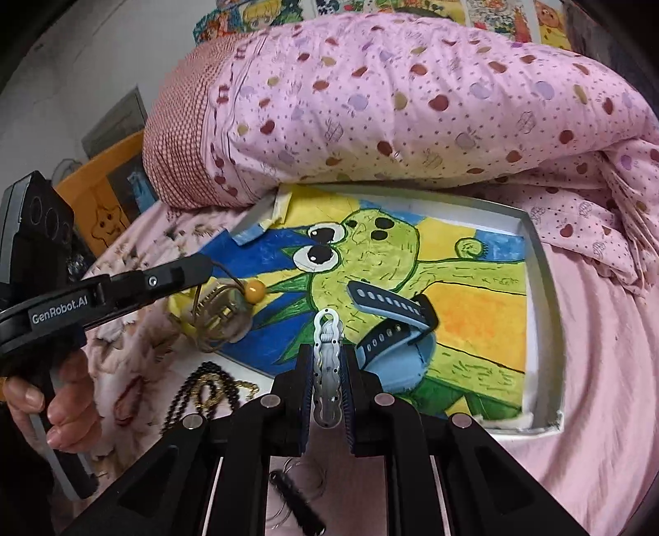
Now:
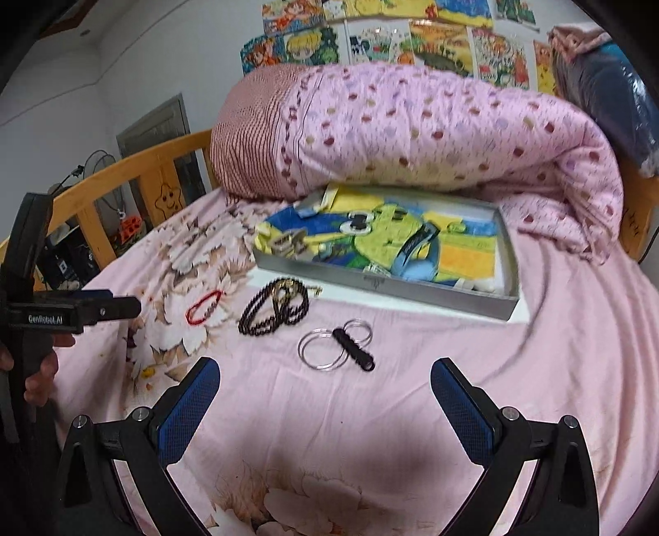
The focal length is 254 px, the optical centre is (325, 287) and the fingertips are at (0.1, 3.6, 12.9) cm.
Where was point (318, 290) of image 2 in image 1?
[253, 388]
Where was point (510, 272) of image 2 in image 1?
[551, 347]
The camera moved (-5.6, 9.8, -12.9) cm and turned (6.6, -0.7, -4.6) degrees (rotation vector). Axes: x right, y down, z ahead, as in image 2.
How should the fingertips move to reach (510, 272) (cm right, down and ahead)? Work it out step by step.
Match in image 1: (551, 347)
Lens distortion: too large to triangulate
Estimated depth ≈ 25.6 cm
Right of the camera ≈ 23.3 cm
Down from the camera ≈ -1.9 cm
Offset = (right, down, depth) - fingertips = (23.3, -1.9, 25.6) - (0.1, 3.6, 12.9) = (23.2, -5.5, 12.7) cm
Would closing now pinch that exact spot? no
